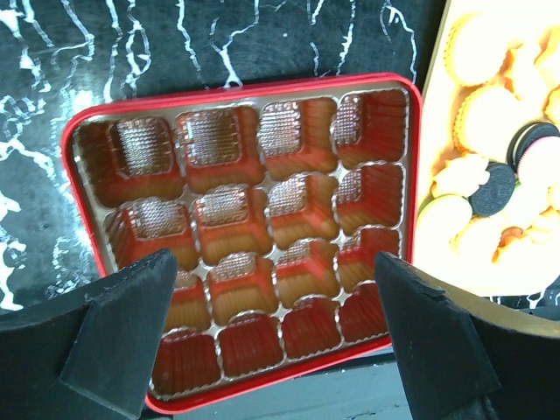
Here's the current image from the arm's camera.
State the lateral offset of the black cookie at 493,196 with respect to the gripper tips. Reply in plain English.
The horizontal offset in the image from the tool tip to the black cookie at 493,196 is 0.178 m right.

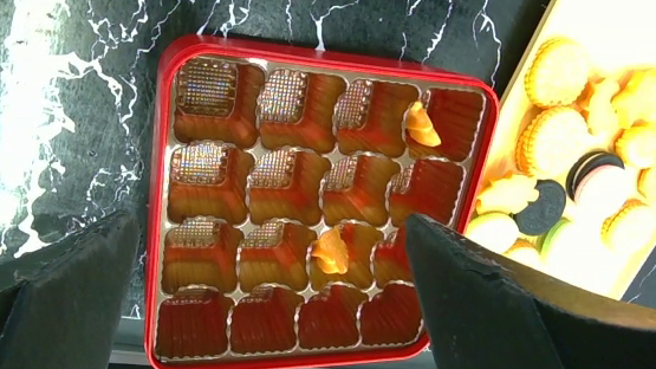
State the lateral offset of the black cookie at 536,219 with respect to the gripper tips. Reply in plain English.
The horizontal offset in the image from the tool tip to the black cookie at 536,219 is 0.196 m right.

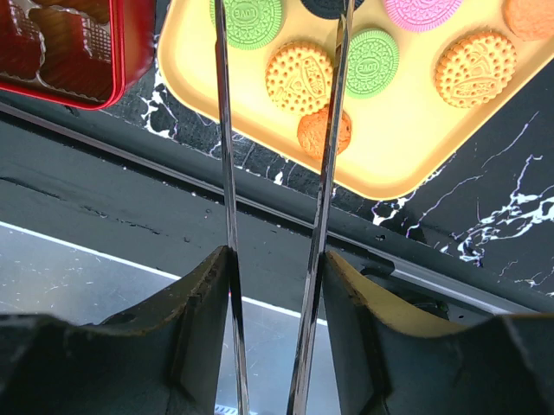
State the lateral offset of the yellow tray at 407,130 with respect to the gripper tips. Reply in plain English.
The horizontal offset in the image from the tool tip to the yellow tray at 407,130 is 0.099 m right.

